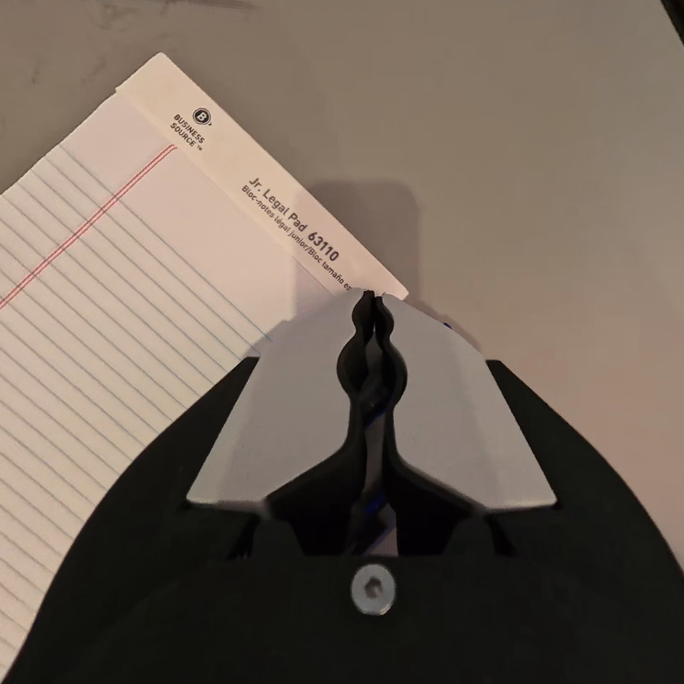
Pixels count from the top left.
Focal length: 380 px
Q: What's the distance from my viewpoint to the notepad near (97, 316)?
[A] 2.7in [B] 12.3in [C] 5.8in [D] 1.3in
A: [C]
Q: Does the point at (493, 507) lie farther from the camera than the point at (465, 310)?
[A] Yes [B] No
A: [B]
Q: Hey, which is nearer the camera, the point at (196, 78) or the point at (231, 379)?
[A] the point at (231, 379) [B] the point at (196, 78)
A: [A]
